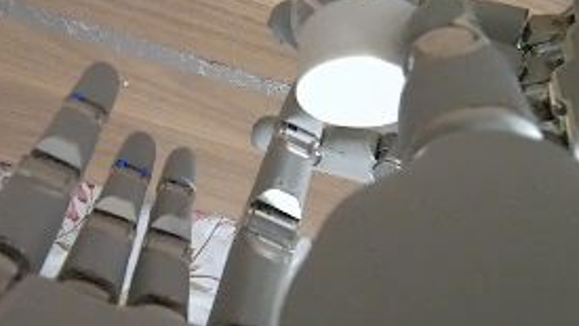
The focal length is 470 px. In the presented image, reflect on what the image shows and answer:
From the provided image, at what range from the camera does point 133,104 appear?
0.402 metres

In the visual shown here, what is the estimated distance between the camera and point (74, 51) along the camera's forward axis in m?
0.346

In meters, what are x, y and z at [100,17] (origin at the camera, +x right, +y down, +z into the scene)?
(-0.135, -0.094, 0.318)

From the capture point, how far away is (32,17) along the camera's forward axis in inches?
12.44

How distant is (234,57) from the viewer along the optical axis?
35.6 centimetres

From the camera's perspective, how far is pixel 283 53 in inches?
13.88

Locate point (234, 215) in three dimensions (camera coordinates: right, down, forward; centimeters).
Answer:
(-7.5, 6.4, 60.2)

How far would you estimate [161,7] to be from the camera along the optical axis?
0.312 metres

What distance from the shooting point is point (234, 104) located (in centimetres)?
40.2

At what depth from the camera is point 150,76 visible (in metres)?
0.373

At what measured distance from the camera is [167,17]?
1.050 feet
